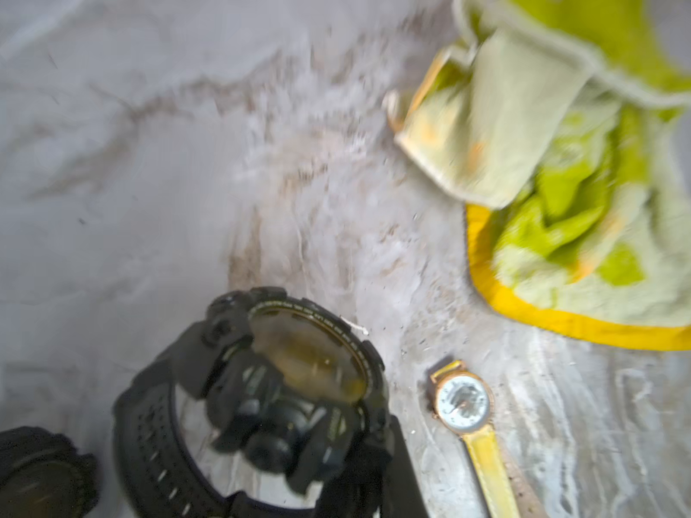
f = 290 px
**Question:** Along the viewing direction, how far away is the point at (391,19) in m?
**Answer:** 0.208

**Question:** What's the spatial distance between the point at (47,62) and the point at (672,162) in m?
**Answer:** 0.404

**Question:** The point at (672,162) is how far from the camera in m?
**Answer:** 0.166

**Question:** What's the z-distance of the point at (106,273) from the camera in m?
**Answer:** 0.181

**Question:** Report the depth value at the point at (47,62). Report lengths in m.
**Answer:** 0.210

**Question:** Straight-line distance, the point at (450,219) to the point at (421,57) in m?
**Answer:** 0.110

